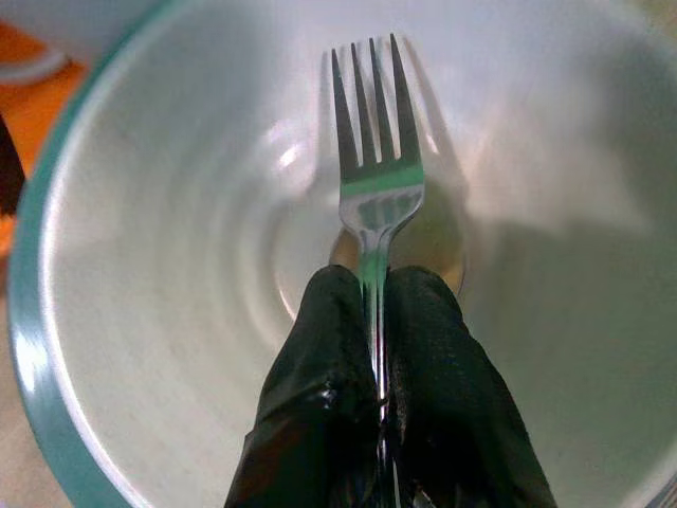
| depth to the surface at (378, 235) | 0.119 m |
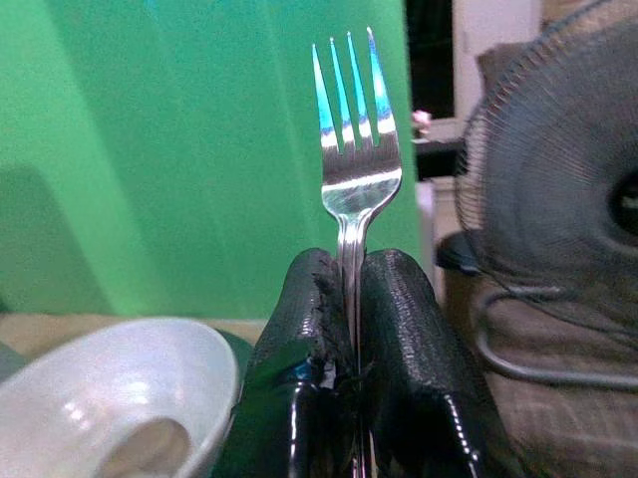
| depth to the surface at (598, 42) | 0.434 m |
